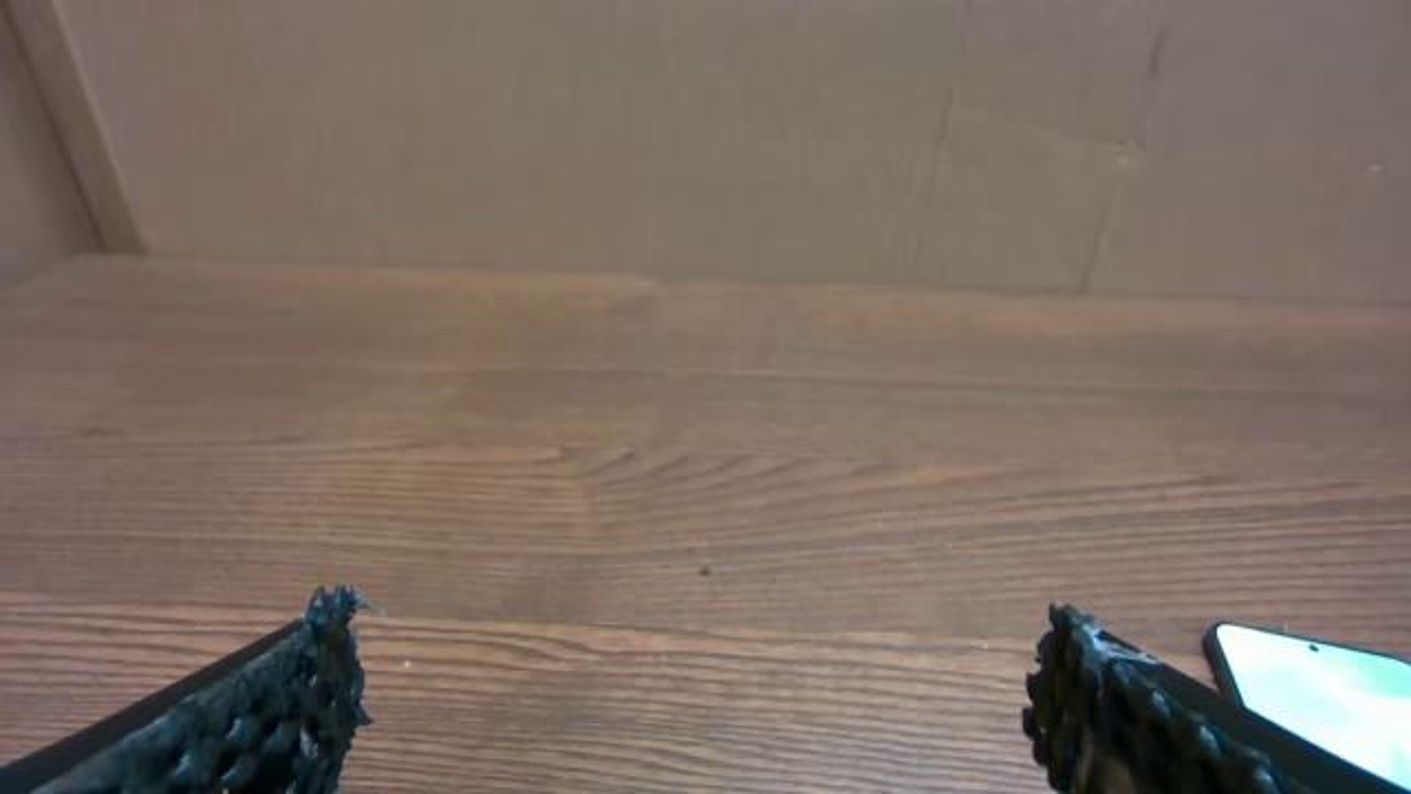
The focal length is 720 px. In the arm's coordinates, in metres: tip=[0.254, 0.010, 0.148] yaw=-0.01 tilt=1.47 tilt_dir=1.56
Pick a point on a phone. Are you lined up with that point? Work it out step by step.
Phone: at (1326, 687)
Where the gripper would land if lowered straight down: below the image
Offset right in the image ≈ 0.248 m
Offset up in the image ≈ 0.114 m
Image right, in the arm's axes = (cos(yaw), sin(yaw)) = (cos(-0.01), sin(-0.01)) = (1.000, -0.010)
Image up, in the arm's axes = (-sin(yaw), cos(yaw)) = (0.010, 1.000)
Move = offset right × image right + offset up × image up = 0.248 × (1.000, -0.010) + 0.114 × (0.010, 1.000) = (0.249, 0.112) m
Goal = tip + move = (0.254, 0.010) + (0.249, 0.112) = (0.503, 0.122) m
Length of the move = √(0.249² + 0.112²) = 0.273 m
Lined up (within 0.02 m)? 0.273 ≥ 0.02, so no
